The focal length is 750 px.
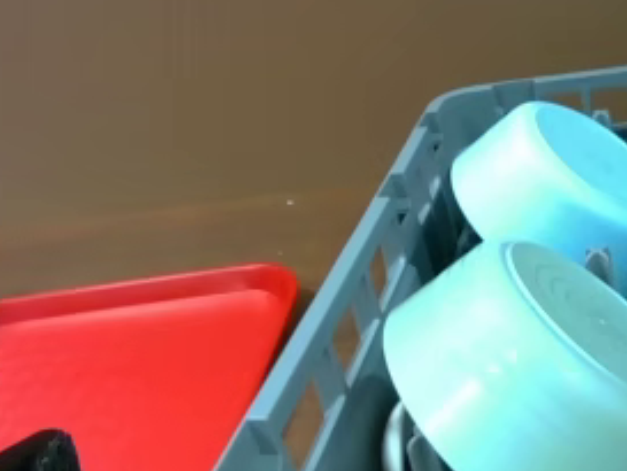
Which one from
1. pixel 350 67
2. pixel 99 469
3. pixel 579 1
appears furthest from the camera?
pixel 350 67

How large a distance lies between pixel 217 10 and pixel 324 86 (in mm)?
108

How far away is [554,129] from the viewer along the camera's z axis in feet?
1.142

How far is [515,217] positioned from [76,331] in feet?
1.151

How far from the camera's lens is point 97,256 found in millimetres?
677

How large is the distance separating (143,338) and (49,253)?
228mm

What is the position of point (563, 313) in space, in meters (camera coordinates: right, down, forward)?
(0.077, 0.024, 0.223)

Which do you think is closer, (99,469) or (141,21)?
(99,469)

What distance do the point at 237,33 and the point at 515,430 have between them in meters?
0.498

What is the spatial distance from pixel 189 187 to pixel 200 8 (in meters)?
0.171

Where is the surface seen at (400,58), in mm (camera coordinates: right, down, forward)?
(73, -146, 604)

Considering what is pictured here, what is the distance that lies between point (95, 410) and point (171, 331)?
7.3cm

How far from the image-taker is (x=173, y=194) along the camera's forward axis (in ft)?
2.406

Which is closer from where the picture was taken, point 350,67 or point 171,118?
point 350,67

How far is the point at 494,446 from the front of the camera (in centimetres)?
20.8

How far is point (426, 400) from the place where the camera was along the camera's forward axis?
22.2 cm

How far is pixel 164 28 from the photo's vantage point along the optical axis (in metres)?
0.653

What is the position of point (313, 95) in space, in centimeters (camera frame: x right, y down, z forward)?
(0.2, -12.0, 64.2)

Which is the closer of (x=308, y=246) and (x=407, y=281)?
(x=407, y=281)

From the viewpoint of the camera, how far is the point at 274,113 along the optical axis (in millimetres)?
662

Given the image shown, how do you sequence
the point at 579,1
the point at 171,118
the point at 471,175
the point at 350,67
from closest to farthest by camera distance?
the point at 471,175 → the point at 579,1 → the point at 350,67 → the point at 171,118

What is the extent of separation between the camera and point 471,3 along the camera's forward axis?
22.26 inches

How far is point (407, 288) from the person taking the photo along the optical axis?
1.246 ft
